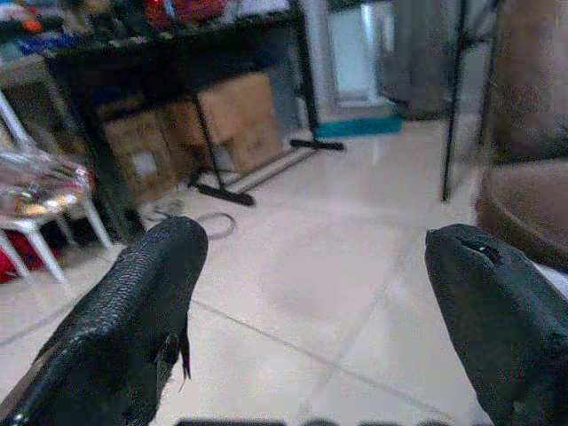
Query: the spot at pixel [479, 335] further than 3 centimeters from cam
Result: Yes.
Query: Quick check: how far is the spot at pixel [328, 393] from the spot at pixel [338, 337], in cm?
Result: 14 centimeters.
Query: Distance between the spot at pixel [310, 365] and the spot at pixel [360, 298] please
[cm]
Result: 22 centimeters.
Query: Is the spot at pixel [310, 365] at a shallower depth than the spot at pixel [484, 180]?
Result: No.
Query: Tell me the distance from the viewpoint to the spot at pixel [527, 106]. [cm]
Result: 56 centimeters.
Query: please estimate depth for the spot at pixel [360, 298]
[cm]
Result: 91 centimeters.
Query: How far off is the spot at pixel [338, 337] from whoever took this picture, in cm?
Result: 83 centimeters.
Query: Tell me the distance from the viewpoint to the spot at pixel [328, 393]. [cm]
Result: 72 centimeters.
